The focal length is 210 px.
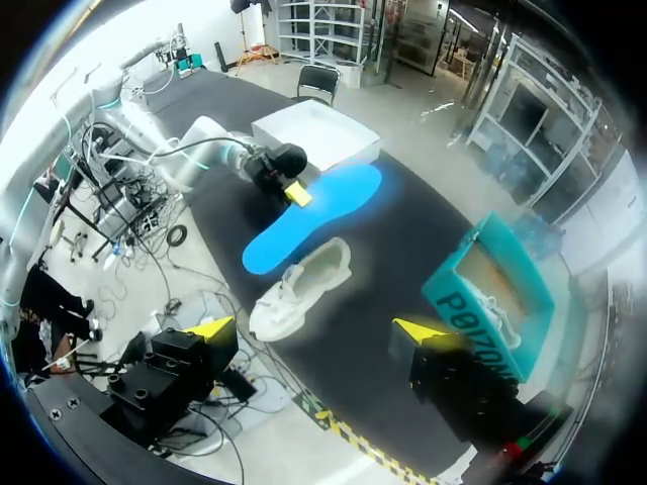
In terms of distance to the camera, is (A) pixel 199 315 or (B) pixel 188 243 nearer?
(A) pixel 199 315

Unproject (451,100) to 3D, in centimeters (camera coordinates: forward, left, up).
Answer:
(273.3, -253.7, 272.4)

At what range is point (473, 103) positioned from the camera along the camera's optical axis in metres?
1.705

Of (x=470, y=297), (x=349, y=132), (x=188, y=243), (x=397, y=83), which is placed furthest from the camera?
(x=397, y=83)

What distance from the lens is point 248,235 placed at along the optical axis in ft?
1.892

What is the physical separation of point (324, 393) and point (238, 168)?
0.539m

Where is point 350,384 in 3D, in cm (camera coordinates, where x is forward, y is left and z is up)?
(41.2, -7.7, -32.1)

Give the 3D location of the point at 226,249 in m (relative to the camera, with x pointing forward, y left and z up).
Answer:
(0.559, 0.250, -0.012)

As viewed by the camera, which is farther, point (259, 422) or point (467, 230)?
point (259, 422)

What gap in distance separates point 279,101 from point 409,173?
0.767 meters

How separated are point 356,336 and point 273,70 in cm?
453.9

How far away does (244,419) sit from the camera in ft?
2.714

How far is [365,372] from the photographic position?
425mm

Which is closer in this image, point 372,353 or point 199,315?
point 372,353

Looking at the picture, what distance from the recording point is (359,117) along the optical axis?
2186 mm

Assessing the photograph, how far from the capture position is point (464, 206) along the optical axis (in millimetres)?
1637

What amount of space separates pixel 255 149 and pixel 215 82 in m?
1.523

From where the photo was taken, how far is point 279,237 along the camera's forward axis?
12.35 inches

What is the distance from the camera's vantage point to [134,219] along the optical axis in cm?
142.9

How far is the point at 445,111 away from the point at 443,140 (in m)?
1.062

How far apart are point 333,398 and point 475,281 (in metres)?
0.517

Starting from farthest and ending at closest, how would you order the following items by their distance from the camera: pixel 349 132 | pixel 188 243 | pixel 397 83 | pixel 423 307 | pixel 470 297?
pixel 397 83 → pixel 188 243 → pixel 349 132 → pixel 423 307 → pixel 470 297

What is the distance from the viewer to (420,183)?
674 millimetres
